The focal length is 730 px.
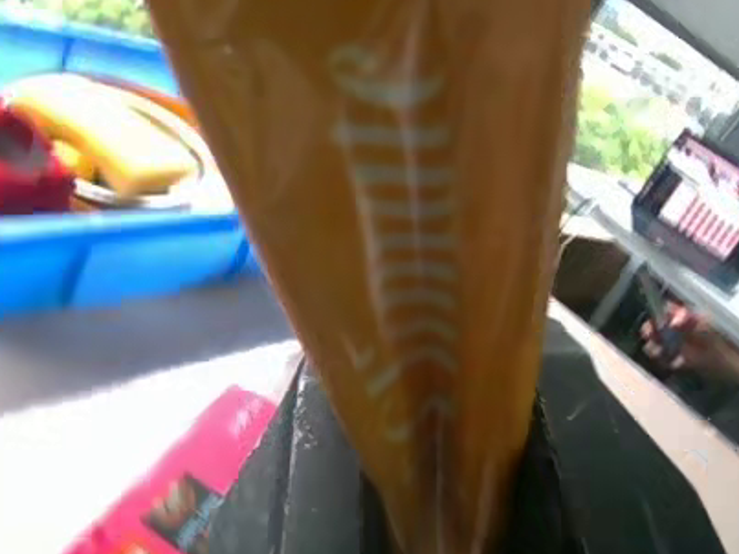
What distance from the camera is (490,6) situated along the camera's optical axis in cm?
5.6

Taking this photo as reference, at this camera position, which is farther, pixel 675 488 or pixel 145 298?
pixel 145 298

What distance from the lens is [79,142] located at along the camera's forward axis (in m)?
0.428

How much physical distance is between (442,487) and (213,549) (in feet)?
0.068

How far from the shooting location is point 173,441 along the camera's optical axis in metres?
0.300

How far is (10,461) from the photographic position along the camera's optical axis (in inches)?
11.12

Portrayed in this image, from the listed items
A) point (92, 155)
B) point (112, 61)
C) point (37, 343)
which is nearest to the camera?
point (37, 343)

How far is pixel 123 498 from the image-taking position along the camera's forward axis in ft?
0.849

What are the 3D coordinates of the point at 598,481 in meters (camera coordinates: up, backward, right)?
(-0.017, -0.060, 0.019)

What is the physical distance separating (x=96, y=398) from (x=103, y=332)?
0.155 feet

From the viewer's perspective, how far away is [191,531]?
259mm

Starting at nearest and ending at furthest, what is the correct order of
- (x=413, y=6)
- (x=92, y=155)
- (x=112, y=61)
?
(x=413, y=6) → (x=92, y=155) → (x=112, y=61)

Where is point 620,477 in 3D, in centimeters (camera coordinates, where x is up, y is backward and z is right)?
(-1.7, -6.1, 2.1)

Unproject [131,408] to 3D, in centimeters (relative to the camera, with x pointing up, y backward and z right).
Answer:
(-6.2, -33.6, -11.2)

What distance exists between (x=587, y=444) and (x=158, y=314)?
364 millimetres

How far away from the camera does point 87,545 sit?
0.770 ft

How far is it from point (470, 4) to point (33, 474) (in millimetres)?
285

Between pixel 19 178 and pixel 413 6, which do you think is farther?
pixel 19 178

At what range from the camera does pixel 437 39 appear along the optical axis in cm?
5.7

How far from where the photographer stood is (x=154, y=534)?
0.821 feet

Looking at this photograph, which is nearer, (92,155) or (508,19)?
(508,19)

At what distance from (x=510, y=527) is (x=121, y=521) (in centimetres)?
21.7

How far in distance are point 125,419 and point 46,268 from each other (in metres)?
0.079
